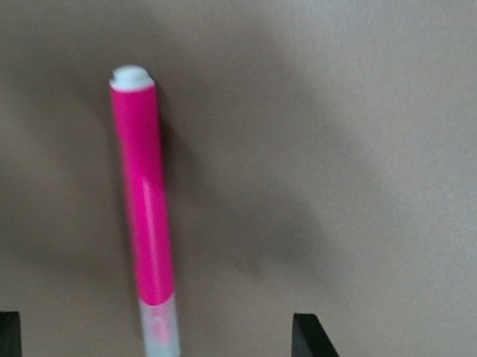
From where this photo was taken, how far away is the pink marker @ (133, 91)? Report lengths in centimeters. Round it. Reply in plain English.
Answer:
Its depth is about 16 cm.
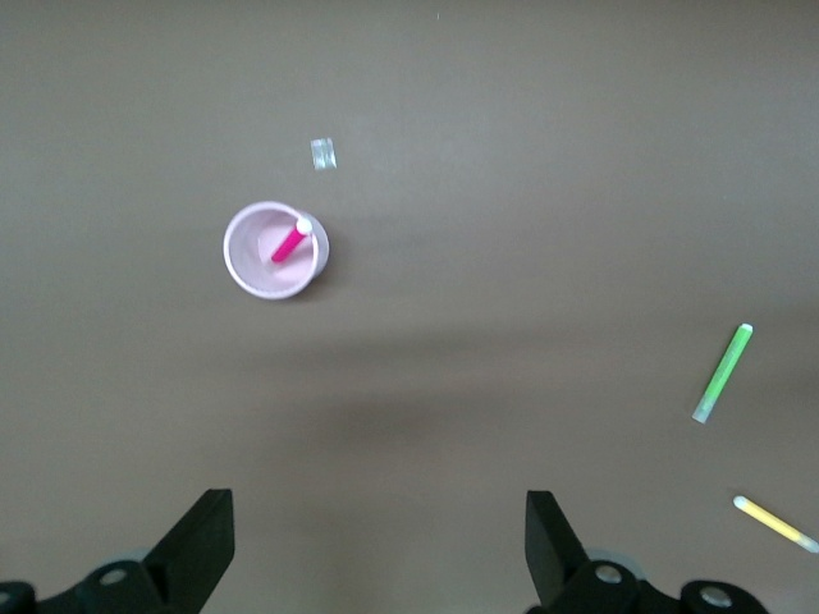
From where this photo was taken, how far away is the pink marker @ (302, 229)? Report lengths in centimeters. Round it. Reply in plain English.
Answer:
Its depth is about 48 cm.
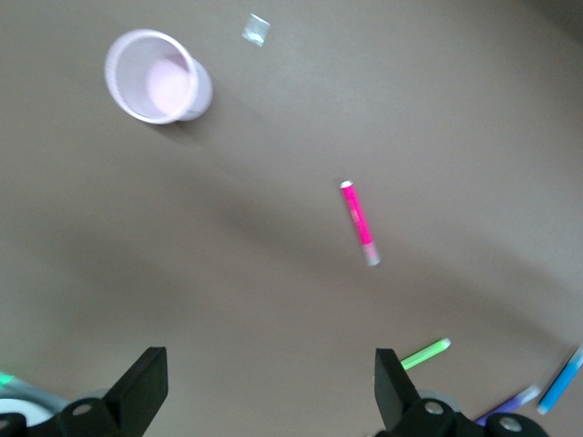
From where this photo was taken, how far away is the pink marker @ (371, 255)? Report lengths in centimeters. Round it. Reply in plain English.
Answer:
Its depth is about 53 cm.
